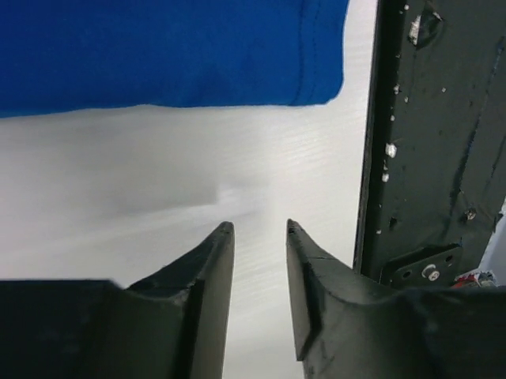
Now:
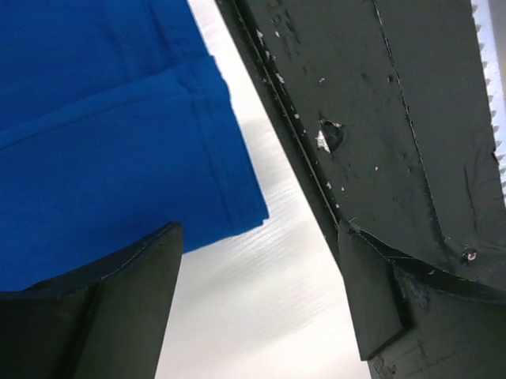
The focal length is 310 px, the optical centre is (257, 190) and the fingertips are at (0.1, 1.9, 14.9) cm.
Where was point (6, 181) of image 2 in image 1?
out of view
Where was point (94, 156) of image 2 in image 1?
out of view
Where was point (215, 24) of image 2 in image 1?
out of view
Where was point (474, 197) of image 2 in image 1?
[501, 156]
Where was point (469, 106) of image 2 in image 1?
out of view
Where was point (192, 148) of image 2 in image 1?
out of view
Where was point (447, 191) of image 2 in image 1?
[486, 142]
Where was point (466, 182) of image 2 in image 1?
[503, 139]
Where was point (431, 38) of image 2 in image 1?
out of view
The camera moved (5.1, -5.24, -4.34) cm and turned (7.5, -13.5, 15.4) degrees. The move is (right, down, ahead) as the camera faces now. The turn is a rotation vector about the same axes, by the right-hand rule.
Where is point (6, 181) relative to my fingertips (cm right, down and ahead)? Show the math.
Match in image 1: out of view, so can't triangulate
Depth by eye ≈ 15.1 cm
Right of the camera ≈ -12.4 cm
Down from the camera ≈ -0.4 cm
From the fingertips = (right, down, depth) - fingertips = (-12.4, -0.4, 15.1) - (0.1, 1.9, 14.9) = (-12.5, -2.3, 0.2) cm
Would closing now pinch that exact spot? no
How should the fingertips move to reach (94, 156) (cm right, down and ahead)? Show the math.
Match in image 1: out of view, so can't triangulate
Depth by eye ≈ 15.6 cm
Right of the camera = (x - centre x) * depth / focal length = (94 - 257) * 15.6 / 310 = -8.2 cm
Down from the camera = (y - centre y) * depth / focal length = (156 - 190) * 15.6 / 310 = -1.7 cm
From the fingertips = (right, down, depth) - fingertips = (-8.2, -1.7, 15.6) - (0.1, 1.9, 14.9) = (-8.3, -3.6, 0.7) cm
Would closing now pinch that exact spot? no
